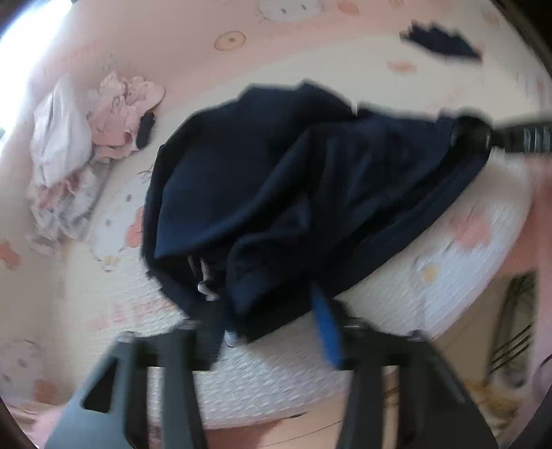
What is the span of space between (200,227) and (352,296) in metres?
0.094

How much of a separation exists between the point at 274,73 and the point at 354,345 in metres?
0.317

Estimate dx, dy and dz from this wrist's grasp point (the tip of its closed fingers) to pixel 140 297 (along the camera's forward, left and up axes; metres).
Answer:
(0.017, 0.112, -0.022)

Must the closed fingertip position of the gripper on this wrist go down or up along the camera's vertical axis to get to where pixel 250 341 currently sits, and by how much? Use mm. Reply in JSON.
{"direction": "down", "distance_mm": 32}

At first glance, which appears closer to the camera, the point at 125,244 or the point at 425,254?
the point at 425,254

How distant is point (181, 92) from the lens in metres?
0.285

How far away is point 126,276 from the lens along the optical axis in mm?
161

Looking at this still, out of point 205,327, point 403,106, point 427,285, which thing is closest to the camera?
point 205,327

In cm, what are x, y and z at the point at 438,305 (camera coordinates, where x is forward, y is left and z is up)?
(9.3, -9.9, -4.5)

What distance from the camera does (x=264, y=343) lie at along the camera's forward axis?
11.4 centimetres

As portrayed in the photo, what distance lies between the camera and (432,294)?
0.319 ft

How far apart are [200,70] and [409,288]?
17.50 inches

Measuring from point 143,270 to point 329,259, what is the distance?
6.01 inches

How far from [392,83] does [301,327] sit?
0.276m

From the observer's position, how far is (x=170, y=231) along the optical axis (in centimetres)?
10.9

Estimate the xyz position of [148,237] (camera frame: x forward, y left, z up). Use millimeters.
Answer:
(119, 80, -5)

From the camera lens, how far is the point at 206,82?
0.907 ft

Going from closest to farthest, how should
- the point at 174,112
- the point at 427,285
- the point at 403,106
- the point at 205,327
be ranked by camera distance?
the point at 205,327 → the point at 427,285 → the point at 403,106 → the point at 174,112

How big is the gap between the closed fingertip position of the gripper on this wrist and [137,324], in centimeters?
12.2

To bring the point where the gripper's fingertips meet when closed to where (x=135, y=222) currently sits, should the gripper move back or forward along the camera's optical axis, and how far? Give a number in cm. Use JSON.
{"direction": "forward", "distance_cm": 5.4}

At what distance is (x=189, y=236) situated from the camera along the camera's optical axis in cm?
11.0

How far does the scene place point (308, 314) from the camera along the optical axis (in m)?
0.113

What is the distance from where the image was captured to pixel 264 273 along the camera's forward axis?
4.16 inches

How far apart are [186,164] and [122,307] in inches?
5.57

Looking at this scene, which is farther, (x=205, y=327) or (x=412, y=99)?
(x=412, y=99)

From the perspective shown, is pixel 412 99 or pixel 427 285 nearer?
pixel 427 285

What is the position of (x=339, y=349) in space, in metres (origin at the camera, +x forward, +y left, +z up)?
(0.062, -0.023, -0.041)
